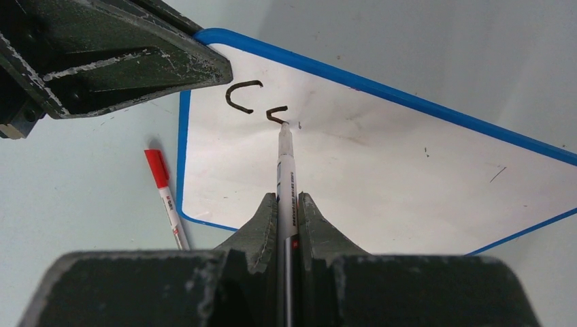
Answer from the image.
**Question:** How far away does the surface at column 233, row 221 sit from the point where this was shot? Answer in cm.
**Answer:** 28.7 centimeters.

**Question:** How far away does the surface at column 158, row 113 sit from the point where this was shot? Answer in cm.
**Answer:** 30.1 centimeters.

**Question:** How far away does the surface at column 468, row 48 sit from the point where this was shot? Answer in cm.
**Answer:** 35.8 centimeters.

**Question:** How far away does the surface at column 113, row 103 sit from the point where this was shot? Answer in cm.
**Answer:** 14.3 centimeters.

**Question:** How far away does the surface at column 563, row 71 sit from the point where this was shot? Answer in cm.
**Answer:** 38.4 centimeters.

**Question:** How far away does the surface at column 252, row 33 sit from the point where this was shot? Answer in cm.
**Answer:** 31.2 centimeters.

